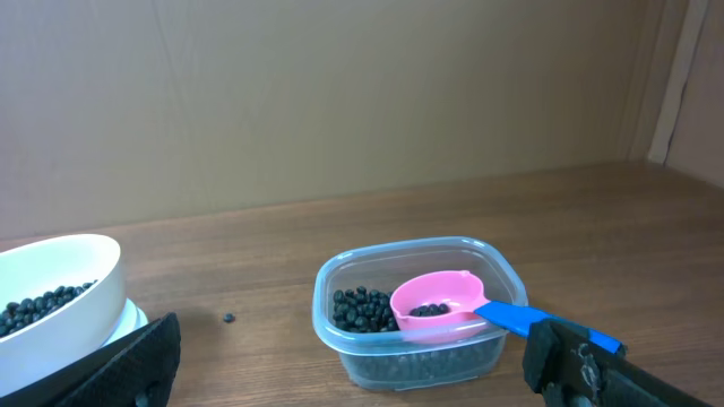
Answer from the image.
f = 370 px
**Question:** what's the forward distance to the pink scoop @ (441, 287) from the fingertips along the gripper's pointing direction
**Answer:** 0.189 m along the approach axis.

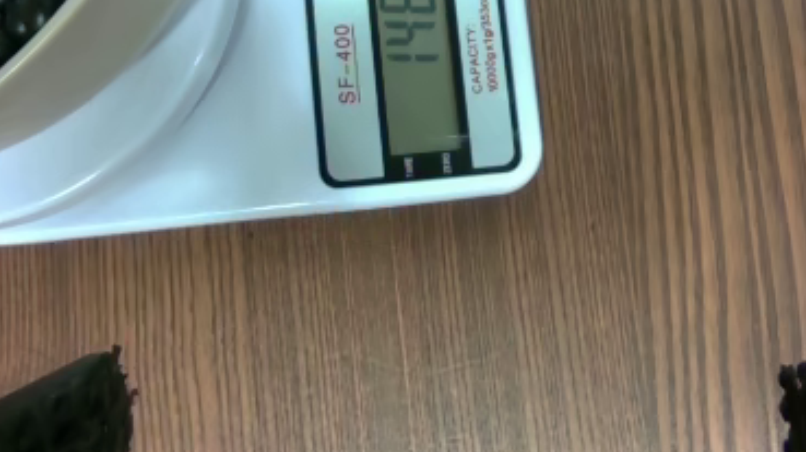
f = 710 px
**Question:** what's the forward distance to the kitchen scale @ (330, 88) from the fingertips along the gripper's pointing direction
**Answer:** 0.112 m along the approach axis.

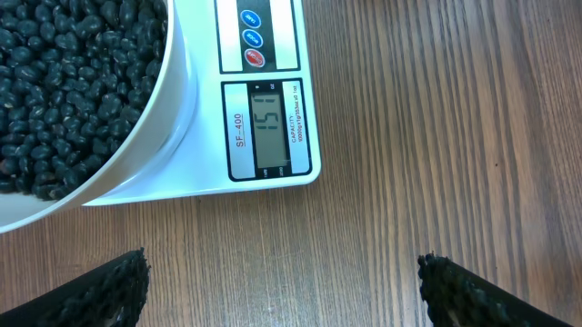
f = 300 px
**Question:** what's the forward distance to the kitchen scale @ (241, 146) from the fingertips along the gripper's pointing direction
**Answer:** 0.111 m along the approach axis.

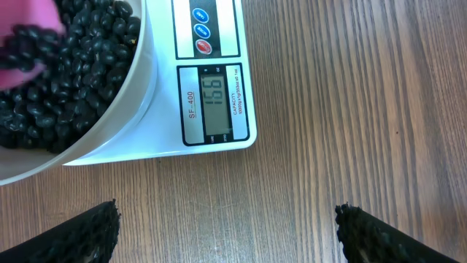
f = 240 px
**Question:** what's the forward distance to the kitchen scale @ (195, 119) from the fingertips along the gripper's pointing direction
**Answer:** 0.112 m along the approach axis.

